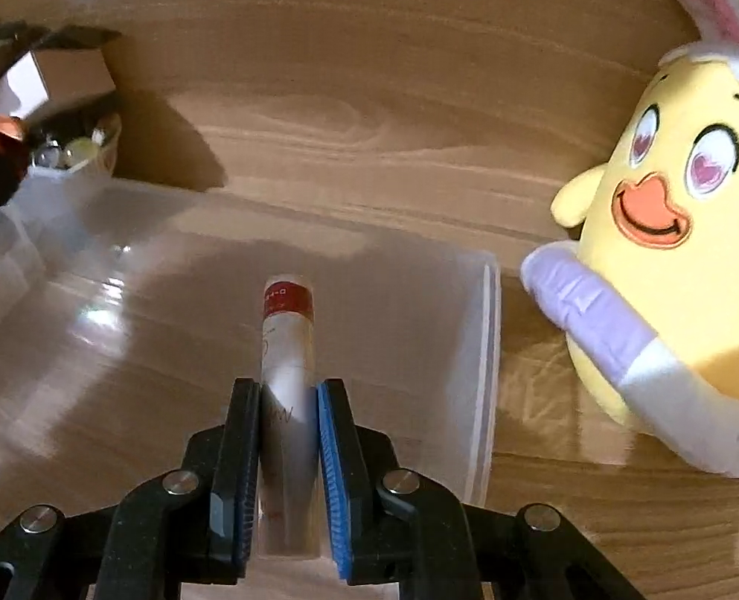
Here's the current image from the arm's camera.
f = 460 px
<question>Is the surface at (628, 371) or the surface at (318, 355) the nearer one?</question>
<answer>the surface at (628, 371)</answer>
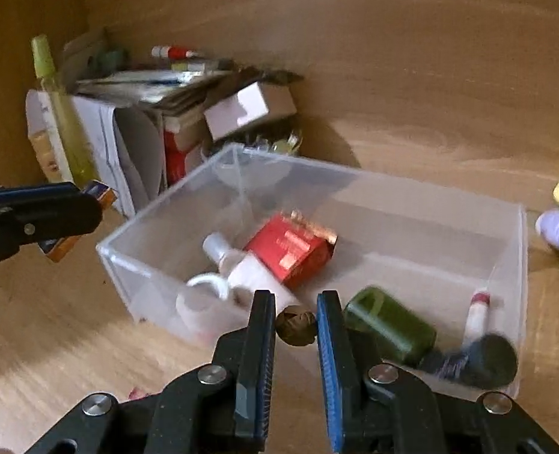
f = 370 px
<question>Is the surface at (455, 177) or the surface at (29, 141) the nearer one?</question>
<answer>the surface at (455, 177)</answer>
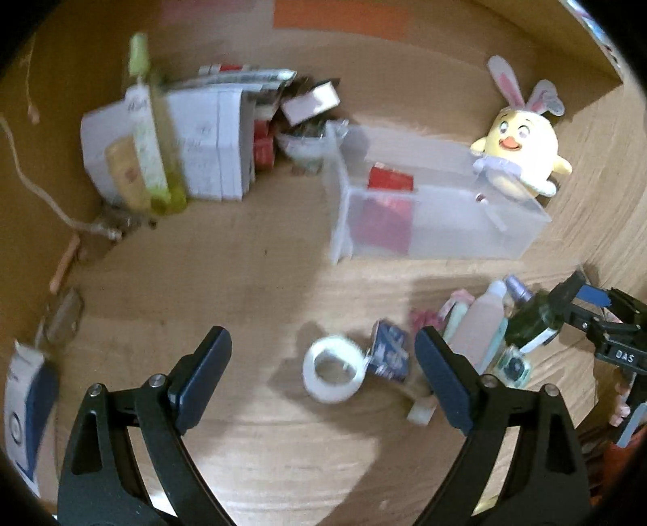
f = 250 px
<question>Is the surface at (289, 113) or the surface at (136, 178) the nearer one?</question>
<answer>the surface at (136, 178)</answer>
